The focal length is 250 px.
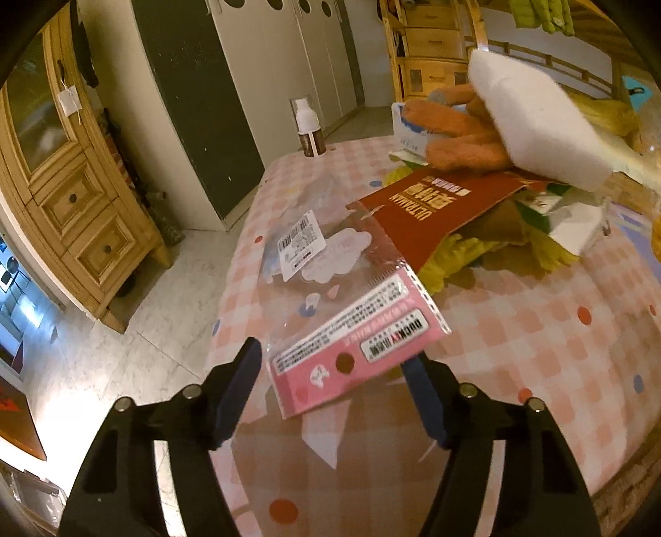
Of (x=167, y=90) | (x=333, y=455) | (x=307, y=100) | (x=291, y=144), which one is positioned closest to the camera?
(x=333, y=455)

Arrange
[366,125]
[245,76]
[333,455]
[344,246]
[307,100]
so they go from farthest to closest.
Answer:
[366,125], [245,76], [307,100], [344,246], [333,455]

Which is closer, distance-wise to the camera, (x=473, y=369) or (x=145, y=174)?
(x=473, y=369)

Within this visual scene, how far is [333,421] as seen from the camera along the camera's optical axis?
0.114 meters

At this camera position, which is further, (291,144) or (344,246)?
(291,144)

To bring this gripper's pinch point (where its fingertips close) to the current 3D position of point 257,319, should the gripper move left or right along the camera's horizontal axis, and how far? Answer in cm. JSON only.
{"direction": "left", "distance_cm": 4.9}

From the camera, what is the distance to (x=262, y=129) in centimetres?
109.2

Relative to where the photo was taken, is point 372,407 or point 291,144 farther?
point 291,144

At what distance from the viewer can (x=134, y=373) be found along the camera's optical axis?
656mm

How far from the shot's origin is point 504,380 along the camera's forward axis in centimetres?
10.4

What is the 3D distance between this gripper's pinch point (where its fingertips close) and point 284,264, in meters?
0.059

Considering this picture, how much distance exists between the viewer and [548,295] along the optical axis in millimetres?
126

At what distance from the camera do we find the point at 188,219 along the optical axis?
3.617 ft

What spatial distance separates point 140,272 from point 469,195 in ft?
4.595

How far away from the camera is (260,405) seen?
4.97 inches

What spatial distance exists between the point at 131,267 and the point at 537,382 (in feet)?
3.758

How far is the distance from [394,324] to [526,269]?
126mm

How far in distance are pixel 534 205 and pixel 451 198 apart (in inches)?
1.91

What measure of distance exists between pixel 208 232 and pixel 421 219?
119.3 cm

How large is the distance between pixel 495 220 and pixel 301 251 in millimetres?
108

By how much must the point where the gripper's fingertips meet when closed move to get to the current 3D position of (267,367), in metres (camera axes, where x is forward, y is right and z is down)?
(0.009, -0.036, 0.017)

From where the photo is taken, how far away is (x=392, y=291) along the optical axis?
0.106 m

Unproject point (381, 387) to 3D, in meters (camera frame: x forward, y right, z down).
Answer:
(0.120, 0.027, 0.056)

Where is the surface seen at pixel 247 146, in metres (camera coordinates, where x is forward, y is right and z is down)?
(1.036, -0.387, -0.625)

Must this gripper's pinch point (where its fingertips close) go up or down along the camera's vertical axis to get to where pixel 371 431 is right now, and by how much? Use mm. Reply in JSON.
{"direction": "down", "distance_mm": 39}

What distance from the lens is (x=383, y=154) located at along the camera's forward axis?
305 mm

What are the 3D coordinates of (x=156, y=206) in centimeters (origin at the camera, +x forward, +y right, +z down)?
(100.0, -84.6, -35.8)
